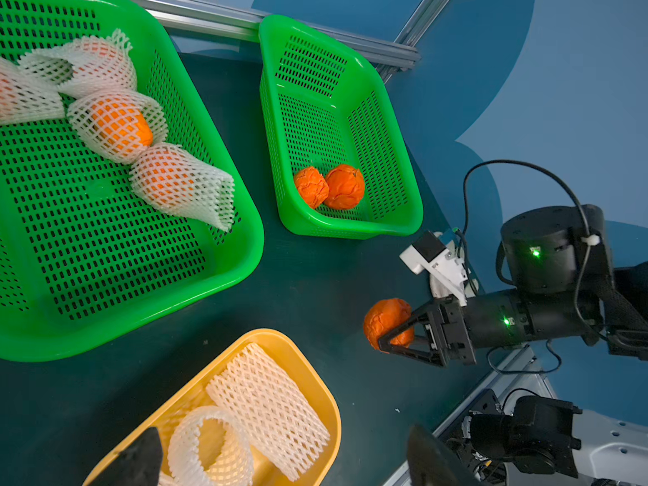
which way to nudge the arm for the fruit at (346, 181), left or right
right
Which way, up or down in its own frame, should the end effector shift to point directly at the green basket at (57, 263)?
down
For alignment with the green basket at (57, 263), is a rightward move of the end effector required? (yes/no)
no
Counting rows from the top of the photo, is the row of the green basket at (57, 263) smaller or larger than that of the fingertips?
smaller
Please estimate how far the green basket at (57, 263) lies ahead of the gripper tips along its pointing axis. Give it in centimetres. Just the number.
21.0
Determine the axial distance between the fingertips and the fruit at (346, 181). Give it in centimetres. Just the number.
40.5
